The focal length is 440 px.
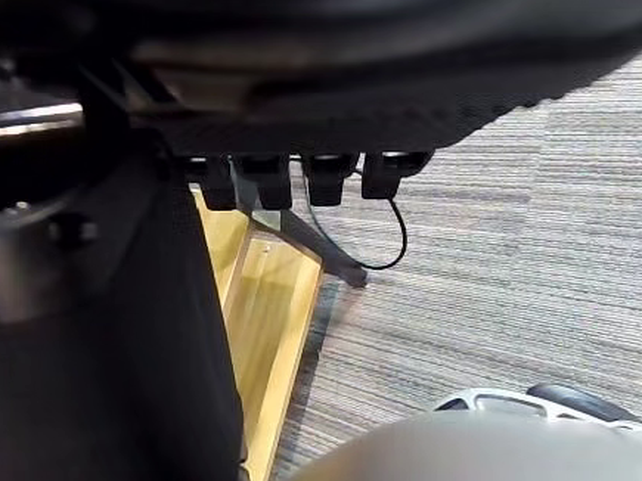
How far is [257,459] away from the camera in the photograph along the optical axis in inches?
20.55

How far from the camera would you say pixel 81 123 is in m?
0.047

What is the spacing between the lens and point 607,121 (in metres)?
0.586

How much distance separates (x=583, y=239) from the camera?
1.799ft

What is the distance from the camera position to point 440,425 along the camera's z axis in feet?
0.323

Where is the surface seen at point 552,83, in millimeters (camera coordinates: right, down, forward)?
(29, -19, 59)

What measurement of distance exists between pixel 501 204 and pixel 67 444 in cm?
61.8

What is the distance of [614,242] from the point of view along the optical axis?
0.535m

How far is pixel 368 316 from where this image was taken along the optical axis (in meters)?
0.619

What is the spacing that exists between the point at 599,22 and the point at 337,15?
2.9cm

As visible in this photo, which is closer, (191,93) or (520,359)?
(191,93)

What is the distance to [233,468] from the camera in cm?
6.6

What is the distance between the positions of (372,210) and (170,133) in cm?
62.3

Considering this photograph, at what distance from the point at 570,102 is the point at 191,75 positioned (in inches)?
26.37

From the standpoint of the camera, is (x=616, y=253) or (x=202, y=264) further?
(x=616, y=253)

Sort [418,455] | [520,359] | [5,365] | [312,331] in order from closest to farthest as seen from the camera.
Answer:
[5,365] → [418,455] → [520,359] → [312,331]

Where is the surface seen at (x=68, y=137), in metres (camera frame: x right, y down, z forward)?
(-0.027, -0.011, 0.046)

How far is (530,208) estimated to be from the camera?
58.4 cm

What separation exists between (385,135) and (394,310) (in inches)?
21.93

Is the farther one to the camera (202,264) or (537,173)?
(537,173)

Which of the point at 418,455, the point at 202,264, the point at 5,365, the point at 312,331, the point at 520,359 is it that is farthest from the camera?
the point at 312,331

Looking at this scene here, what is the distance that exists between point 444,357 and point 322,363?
16.6 cm

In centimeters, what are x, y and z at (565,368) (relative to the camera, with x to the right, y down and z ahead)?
(26.9, 14.2, 50.9)
